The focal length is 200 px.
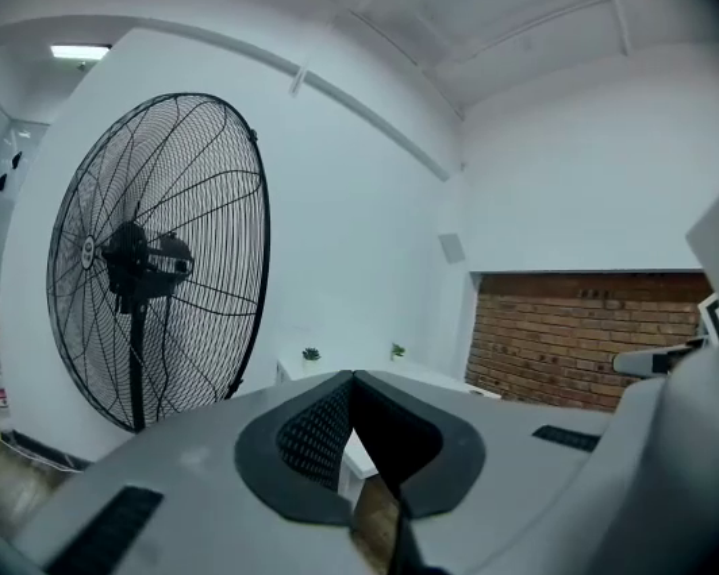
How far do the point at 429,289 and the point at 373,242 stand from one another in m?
0.545

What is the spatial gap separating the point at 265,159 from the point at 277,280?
493mm

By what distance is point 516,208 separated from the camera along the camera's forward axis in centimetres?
110.4

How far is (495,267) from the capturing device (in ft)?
3.920

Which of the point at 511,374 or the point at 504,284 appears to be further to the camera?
the point at 504,284

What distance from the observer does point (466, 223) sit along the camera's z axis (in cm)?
132.5

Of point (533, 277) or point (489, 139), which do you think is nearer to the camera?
point (533, 277)

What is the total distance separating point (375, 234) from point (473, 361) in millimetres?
1134

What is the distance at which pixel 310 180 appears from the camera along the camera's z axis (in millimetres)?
800

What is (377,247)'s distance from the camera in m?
1.039

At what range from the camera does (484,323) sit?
1.337 metres

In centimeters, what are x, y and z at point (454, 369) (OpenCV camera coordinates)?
(65.5, 56.5, 130.5)

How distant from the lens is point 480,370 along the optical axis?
1.283 meters

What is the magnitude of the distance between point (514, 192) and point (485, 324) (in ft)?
3.052

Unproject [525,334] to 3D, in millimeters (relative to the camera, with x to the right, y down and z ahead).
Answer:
(1048, 307, 1101)

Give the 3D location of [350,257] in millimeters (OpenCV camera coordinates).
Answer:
(-41, -143, 945)

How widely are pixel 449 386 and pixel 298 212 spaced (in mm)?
1003

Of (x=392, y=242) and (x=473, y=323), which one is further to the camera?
(x=473, y=323)

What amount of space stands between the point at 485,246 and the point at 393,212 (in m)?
0.696

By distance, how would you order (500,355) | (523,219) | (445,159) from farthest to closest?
(445,159)
(500,355)
(523,219)

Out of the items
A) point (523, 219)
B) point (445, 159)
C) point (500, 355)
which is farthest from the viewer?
point (445, 159)

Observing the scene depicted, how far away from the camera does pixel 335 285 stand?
90.6cm

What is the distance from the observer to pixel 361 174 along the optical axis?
3.142 ft
